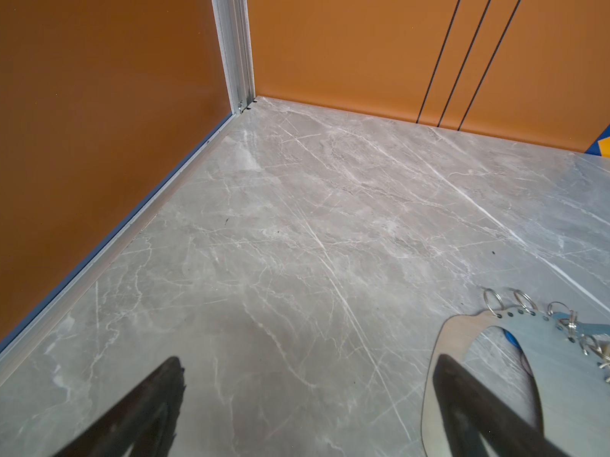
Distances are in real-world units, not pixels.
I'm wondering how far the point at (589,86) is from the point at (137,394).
59.9 centimeters
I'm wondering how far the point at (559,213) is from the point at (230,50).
52.8 centimeters
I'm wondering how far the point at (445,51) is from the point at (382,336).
41.1 centimeters
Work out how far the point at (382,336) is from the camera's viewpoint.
20.6 centimeters
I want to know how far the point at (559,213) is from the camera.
30.0 centimeters
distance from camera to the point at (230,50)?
43.8 centimeters
